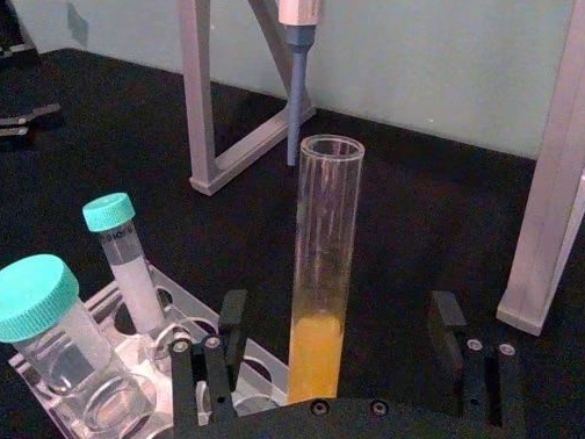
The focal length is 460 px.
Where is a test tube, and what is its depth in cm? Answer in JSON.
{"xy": [330, 157], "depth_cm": 12.5}
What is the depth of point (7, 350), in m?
0.302
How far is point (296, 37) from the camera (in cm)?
27.6
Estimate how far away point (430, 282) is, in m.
0.310
